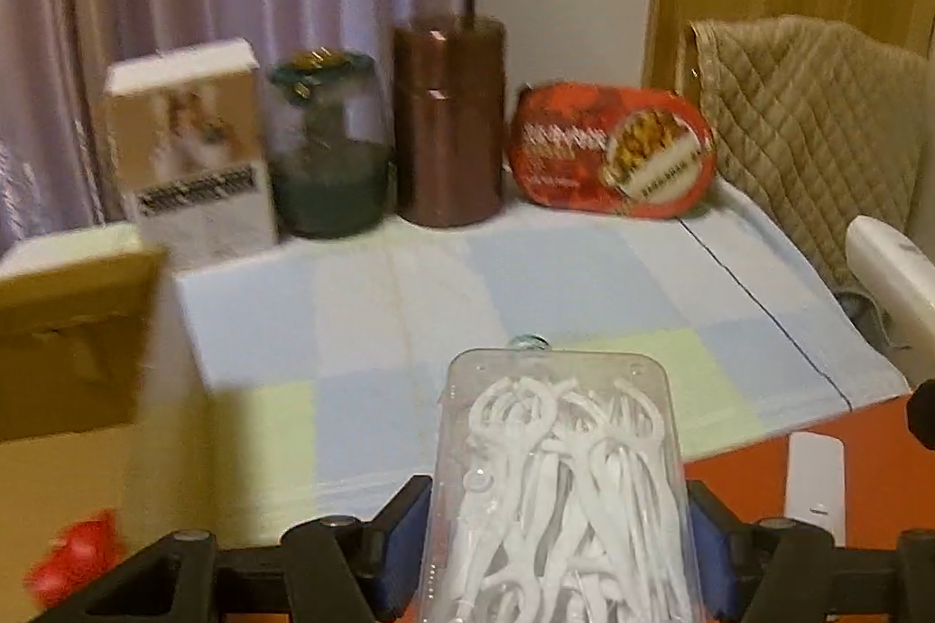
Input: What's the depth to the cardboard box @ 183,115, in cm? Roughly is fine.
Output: Its depth is about 48 cm.
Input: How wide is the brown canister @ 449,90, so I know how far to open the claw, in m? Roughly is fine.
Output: Probably around 0.11 m.
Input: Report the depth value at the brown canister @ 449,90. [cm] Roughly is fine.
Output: 58 cm or so.
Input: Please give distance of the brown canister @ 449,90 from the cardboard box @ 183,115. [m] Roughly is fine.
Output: About 0.24 m, straight-line.
